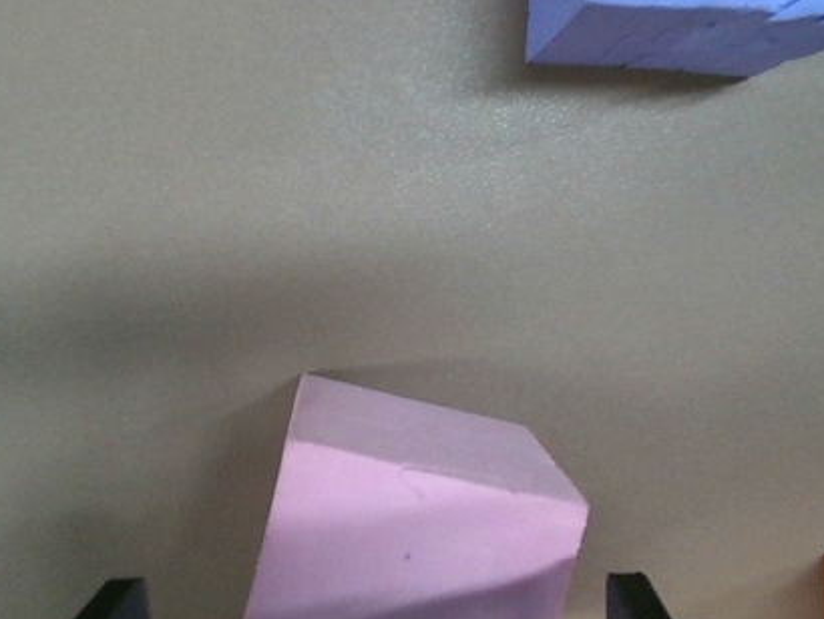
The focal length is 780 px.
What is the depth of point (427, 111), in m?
0.20
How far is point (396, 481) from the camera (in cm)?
15.2
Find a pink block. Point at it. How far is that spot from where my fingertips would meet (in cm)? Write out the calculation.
Where the fingertips would meet: pixel (378, 587), depth ≈ 16.4 cm
Pink block: pixel (423, 533), depth ≈ 15.3 cm
Forward = object depth − fingertip depth = 15.3 − 16.4 = -1.1 cm
Right of the fingertips ≈ 0.9 cm
Down from the fingertips ≈ -1.5 cm
Total distance = √(forward² + right² + down²) = √((-1.1)² + 0.9² + (-1.5)²) = 2.1 cm
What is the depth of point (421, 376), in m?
0.21
